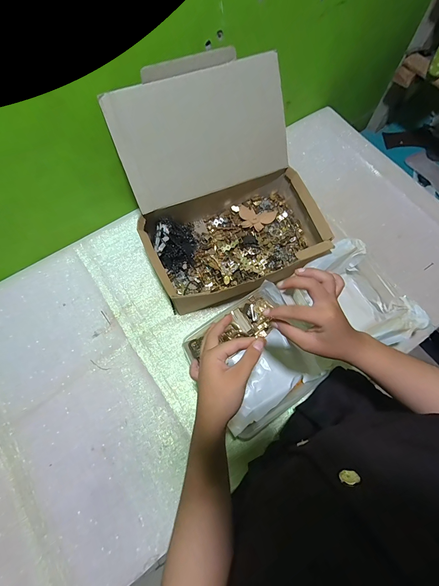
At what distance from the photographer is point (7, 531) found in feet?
1.441

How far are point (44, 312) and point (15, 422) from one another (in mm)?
207

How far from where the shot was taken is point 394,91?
2.674 ft

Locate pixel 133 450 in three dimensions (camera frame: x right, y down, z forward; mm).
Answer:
(-153, 278, 490)

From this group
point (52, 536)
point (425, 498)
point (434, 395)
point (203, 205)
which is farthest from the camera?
point (203, 205)

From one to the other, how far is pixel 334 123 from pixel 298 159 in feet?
0.459

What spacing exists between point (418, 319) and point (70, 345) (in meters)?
0.659

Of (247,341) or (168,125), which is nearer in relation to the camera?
(247,341)

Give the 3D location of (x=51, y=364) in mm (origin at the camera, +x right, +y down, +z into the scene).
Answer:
(-330, 140, 545)

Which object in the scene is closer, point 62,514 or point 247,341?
point 247,341

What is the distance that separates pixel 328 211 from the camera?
66.9 cm

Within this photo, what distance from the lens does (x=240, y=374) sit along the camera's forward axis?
31.8 cm

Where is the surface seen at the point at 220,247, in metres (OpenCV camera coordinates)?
(0.001, -0.098, 0.605)

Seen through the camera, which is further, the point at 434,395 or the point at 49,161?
the point at 49,161

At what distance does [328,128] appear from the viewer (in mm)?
726

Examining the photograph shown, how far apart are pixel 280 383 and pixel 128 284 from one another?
0.375 meters

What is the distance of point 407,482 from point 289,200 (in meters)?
0.549

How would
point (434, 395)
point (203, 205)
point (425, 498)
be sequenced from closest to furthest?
point (425, 498) → point (434, 395) → point (203, 205)

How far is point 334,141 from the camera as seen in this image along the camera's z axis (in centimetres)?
71.7

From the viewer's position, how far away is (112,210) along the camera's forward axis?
609mm

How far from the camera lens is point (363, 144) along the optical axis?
71.0cm

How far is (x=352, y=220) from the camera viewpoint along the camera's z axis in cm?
67.2

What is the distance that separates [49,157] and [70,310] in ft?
0.941
